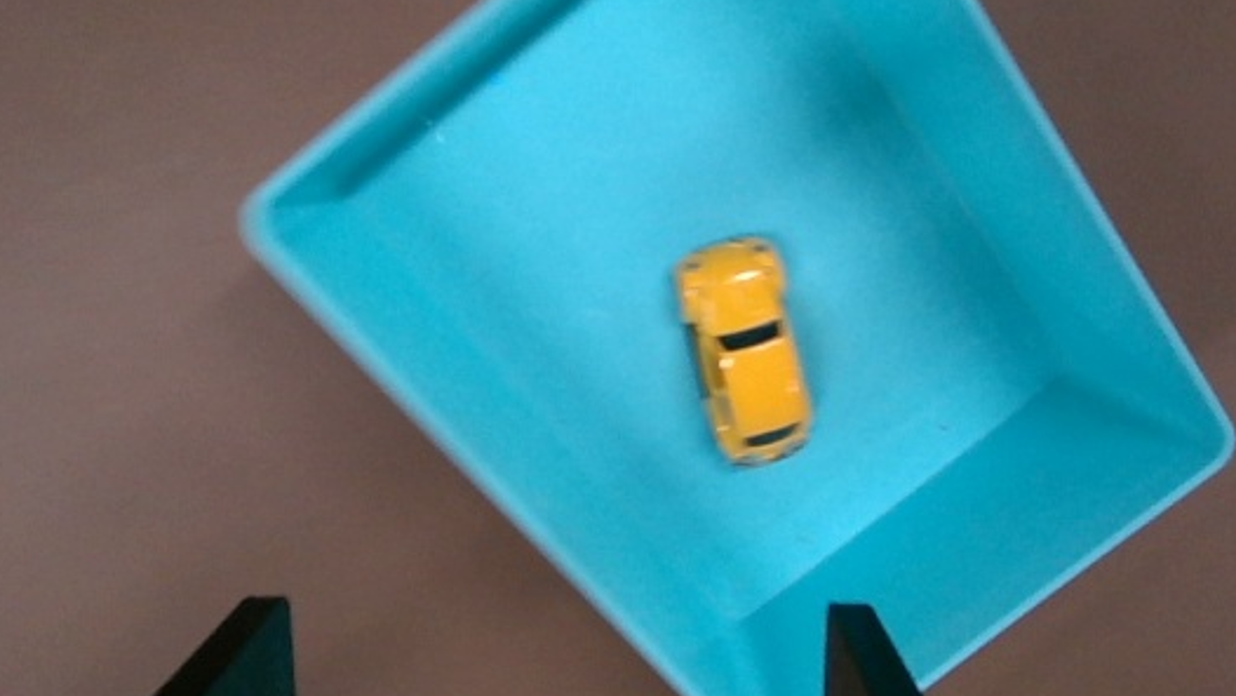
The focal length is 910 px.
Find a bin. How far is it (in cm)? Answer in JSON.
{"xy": [461, 407], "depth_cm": 35.4}
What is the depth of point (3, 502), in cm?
40.7
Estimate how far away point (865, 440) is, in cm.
45.9
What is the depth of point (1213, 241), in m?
0.455
